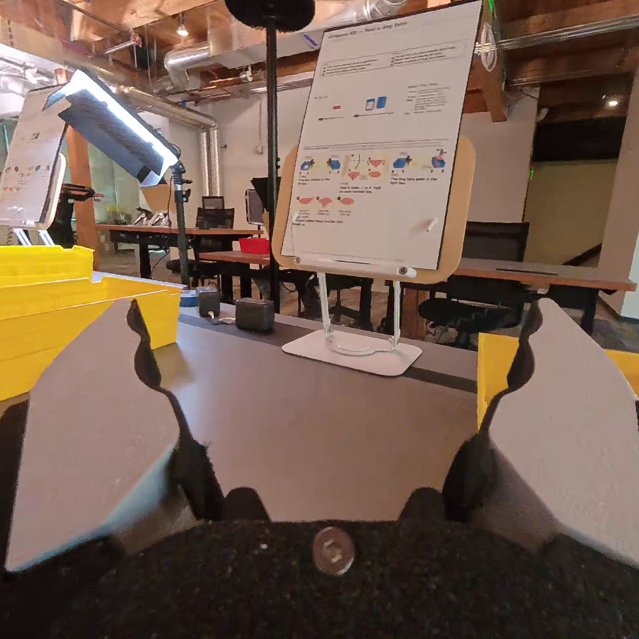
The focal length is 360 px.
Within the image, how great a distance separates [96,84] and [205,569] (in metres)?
1.12

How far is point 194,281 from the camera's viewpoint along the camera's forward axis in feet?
11.41

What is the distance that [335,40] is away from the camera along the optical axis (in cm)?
64.4

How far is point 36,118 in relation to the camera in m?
1.16

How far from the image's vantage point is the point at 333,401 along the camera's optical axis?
0.47 meters

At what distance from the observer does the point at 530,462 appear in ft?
0.21

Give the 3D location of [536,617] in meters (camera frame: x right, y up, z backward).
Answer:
(0.027, -0.037, -0.044)

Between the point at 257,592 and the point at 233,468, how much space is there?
32.0cm

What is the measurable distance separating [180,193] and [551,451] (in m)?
1.22

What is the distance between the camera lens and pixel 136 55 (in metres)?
4.77

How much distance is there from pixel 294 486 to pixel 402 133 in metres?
0.53

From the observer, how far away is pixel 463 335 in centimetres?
223.6

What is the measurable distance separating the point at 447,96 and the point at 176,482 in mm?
634

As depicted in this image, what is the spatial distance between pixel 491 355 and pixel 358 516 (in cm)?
24.9

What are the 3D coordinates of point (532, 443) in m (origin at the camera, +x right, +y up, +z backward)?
(0.042, -0.024, -0.068)

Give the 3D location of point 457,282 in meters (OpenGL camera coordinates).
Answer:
(0.719, 0.191, -1.794)

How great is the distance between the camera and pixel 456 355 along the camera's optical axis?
0.65 metres

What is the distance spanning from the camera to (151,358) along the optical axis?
3.82 inches
